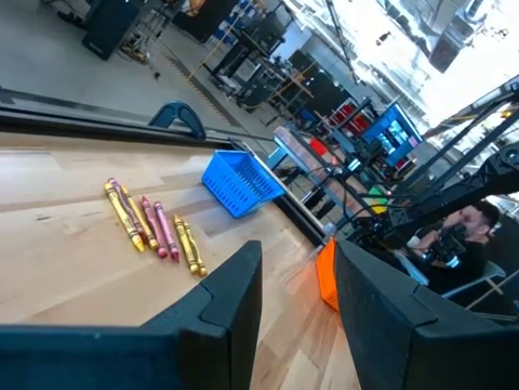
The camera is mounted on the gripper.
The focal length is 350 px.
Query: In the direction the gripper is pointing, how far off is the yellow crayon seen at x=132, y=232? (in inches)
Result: Approximately 8.8 inches
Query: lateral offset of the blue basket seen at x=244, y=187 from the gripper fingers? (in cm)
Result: Left 5.2 centimetres
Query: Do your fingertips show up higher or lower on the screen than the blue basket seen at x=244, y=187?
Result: Lower
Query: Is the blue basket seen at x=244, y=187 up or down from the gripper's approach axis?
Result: Down
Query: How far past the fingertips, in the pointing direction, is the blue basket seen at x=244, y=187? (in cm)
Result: Approximately 42.4 centimetres
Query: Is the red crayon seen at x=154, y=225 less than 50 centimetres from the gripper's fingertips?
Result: Yes
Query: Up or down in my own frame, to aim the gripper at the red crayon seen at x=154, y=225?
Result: Down
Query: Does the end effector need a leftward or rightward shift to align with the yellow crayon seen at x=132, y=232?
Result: Left
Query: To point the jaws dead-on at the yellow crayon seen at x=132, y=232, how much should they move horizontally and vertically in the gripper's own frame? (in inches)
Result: Left 5.9 inches, down 3.9 inches
